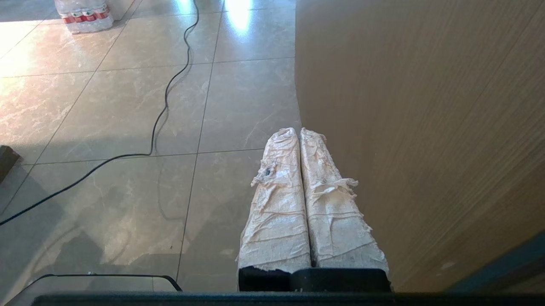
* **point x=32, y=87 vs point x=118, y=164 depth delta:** 35 cm
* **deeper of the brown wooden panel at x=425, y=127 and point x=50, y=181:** Point x=50, y=181
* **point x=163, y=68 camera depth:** 140 cm
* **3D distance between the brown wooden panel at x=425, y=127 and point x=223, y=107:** 102 cm
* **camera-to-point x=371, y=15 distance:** 33 cm
